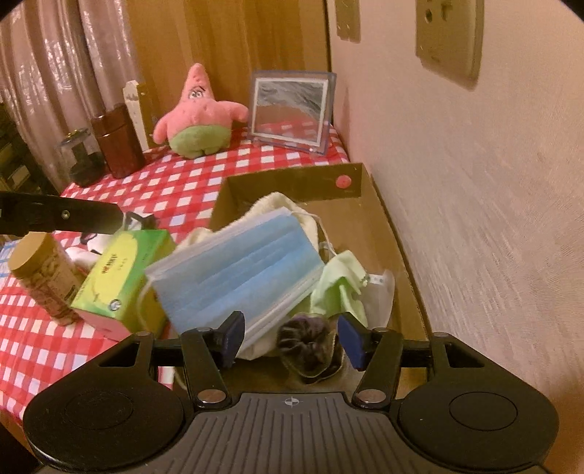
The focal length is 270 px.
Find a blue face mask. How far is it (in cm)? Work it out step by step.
Position in the image: (258, 267)
Edge pixels: (215, 233), (267, 331)
Apparent size = sqrt((267 - 215)^2 + (331 - 233)^2) = 111 px
Actual size ≈ 9.2 cm
Distance = focal length * actual size / apparent size = 270 * 9.2 / 111 = 22.4 cm
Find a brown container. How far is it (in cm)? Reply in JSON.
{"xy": [114, 132], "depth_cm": 53.4}
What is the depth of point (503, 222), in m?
0.116
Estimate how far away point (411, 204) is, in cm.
25.6
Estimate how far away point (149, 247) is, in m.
0.287
